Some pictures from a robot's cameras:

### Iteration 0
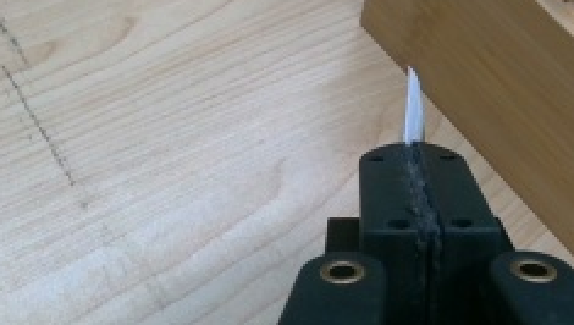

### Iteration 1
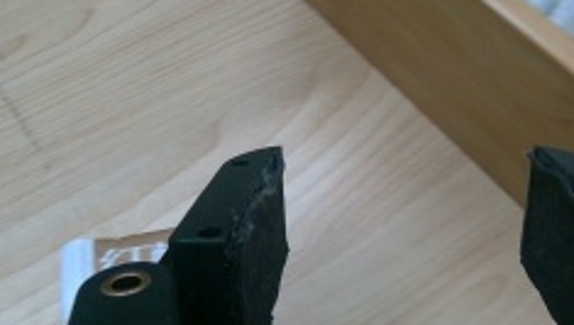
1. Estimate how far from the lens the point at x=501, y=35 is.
17.7 cm
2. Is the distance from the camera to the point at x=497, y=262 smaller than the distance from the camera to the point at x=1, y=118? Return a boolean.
True
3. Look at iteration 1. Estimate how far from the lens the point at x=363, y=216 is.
21.4 cm
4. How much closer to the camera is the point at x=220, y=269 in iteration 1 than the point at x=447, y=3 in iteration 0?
13.1 cm
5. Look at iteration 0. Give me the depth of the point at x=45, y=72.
23.1 cm
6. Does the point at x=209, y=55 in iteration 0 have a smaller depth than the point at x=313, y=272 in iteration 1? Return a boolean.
False
